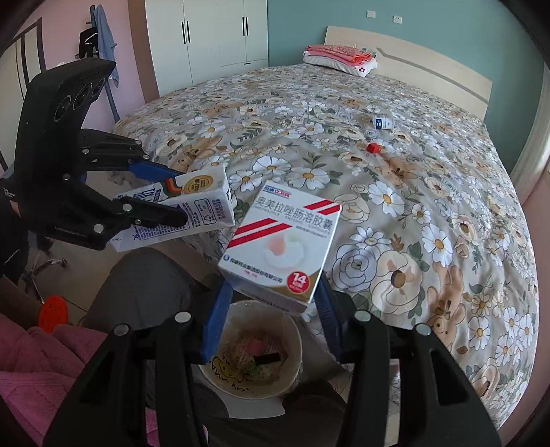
what's the gap in depth from pixel (443,227) to pixel (246,318)
Measure in centimeters. Number only. Answer: 24.9
distance camera pixel (390,139)
Measure in centimeters. Number only. Answer: 54.4
depth of pixel (163,160)
Measure in centimeters. Number only. Answer: 48.1
So how much further back is pixel (217,110) than pixel (92,198), then (centimeters)? Number only. Answer: 55.7
What's the as-the-crow-flies distance from pixel (92,198) to pixel (163,160) (centimeters)? Number only. Answer: 43.9
